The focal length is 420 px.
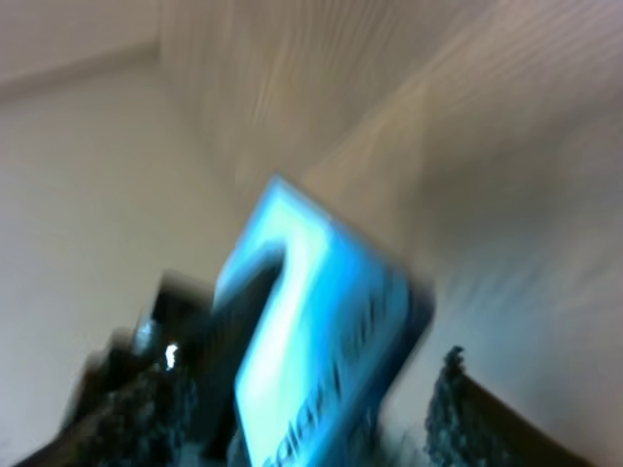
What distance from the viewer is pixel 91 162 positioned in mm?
799

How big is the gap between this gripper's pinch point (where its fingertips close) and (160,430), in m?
0.033

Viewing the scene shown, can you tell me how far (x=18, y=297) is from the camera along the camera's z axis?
725 millimetres

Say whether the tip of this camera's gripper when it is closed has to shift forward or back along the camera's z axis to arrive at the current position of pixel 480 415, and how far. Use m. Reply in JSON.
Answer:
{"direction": "back", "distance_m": 0.021}

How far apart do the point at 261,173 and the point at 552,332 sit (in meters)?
0.427

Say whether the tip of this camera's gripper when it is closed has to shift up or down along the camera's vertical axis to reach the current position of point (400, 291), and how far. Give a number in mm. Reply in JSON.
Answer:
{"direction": "up", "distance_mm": 19}

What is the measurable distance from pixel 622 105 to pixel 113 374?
26.9 centimetres

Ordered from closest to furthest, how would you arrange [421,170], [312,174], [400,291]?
1. [400,291]
2. [421,170]
3. [312,174]

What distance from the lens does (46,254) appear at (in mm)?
749

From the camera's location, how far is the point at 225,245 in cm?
84.7

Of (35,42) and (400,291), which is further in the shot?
(35,42)

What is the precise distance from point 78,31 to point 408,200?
588 mm

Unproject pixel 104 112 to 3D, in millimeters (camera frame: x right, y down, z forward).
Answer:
(-405, -237, 822)

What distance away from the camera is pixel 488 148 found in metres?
0.271

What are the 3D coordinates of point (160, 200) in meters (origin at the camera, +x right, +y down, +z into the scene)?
(-0.295, -0.065, 0.826)

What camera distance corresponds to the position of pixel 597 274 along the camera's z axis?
24.6 centimetres

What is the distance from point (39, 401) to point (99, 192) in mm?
375

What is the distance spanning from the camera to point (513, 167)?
0.858 ft

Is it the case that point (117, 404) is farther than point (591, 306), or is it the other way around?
point (591, 306)

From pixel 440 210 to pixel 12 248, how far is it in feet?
2.438

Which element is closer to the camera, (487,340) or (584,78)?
(584,78)

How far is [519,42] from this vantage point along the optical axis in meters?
0.224

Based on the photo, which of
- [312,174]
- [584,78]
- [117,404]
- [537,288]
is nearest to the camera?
[117,404]

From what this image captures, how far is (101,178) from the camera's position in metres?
0.800

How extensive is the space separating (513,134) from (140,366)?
239 mm

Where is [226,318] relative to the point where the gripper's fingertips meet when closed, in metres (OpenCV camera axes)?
(-0.035, 0.000, 0.076)

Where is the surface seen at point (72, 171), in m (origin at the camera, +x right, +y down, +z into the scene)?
(-0.447, -0.115, 0.786)
